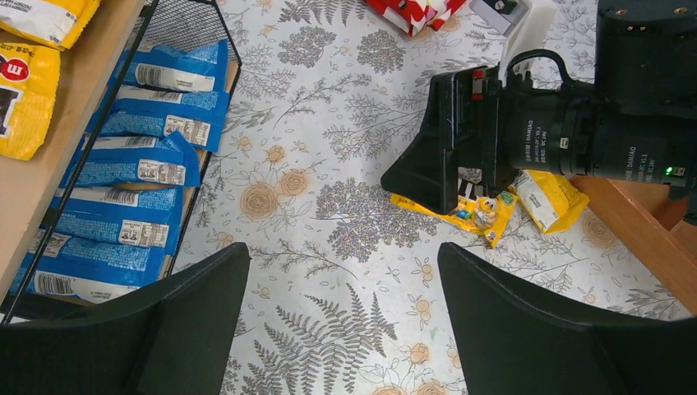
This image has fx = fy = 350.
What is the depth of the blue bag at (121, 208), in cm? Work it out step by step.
Physical size ≈ 5.0 cm
Opposite edges: (115, 242), (125, 190)
Size in pixels = sqrt((125 - 115)^2 + (242 - 190)^2) = 53 px
Depth = focal length * physical size / size in pixels = 350 * 5.0 / 53 = 33.0 cm
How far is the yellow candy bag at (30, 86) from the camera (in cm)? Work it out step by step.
Physical size ≈ 6.4 cm
Opposite edges: (30, 45), (30, 158)
Size in pixels = 158 - 45 = 113 px
Depth = focal length * physical size / size in pixels = 350 * 6.4 / 113 = 19.8 cm
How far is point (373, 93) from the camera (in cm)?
41.1
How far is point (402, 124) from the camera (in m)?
0.401
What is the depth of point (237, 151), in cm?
38.6
